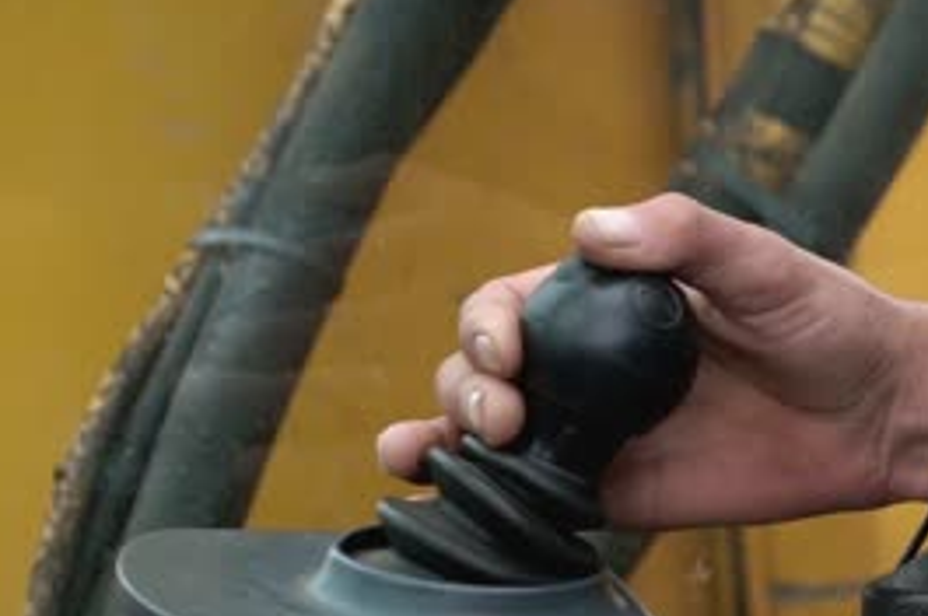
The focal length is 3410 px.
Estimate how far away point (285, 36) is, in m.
1.447
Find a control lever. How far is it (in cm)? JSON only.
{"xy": [562, 439], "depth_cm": 112.9}
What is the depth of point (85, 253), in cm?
144.2
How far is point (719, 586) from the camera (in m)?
1.595
